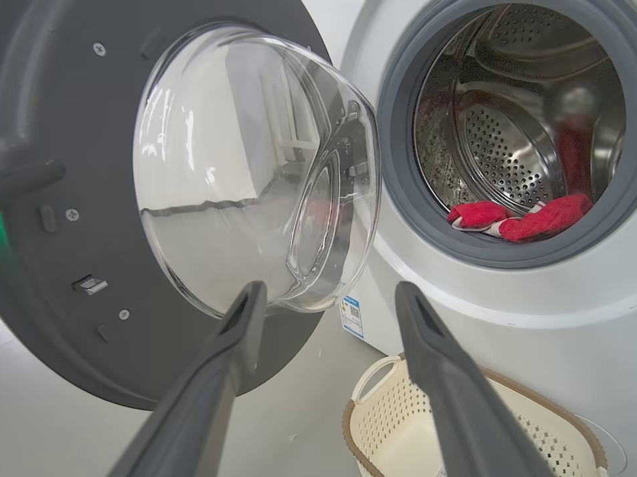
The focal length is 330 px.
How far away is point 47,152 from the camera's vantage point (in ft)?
0.599

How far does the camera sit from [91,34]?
196 millimetres

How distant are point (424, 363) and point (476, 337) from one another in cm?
47.7

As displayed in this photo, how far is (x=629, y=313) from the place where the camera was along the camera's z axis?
1.057 ft

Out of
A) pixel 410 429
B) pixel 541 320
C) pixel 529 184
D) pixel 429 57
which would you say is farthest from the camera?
pixel 529 184

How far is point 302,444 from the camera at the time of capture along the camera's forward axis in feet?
1.859

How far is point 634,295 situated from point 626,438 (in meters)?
0.197

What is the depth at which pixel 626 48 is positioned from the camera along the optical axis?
0.907ft

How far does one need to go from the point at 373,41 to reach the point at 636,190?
1.189 ft

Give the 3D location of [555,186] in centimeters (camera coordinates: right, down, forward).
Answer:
(48.8, -10.8, 67.0)

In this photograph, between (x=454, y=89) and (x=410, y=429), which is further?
(x=454, y=89)

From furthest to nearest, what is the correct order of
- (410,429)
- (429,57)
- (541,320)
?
1. (410,429)
2. (429,57)
3. (541,320)

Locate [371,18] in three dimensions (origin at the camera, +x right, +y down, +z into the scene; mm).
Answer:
(71, -297, 457)

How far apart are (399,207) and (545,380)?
1.063ft

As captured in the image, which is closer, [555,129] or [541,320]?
[541,320]

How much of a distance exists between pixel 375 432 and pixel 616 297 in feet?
1.279

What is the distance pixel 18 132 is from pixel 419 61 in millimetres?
453

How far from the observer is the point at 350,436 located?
1.369 feet

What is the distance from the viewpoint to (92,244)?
0.197 metres

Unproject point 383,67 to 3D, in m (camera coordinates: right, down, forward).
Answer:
(0.090, -0.241, 0.474)

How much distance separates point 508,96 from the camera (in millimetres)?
693

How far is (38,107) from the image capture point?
0.179 meters

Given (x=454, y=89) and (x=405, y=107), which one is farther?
(x=454, y=89)
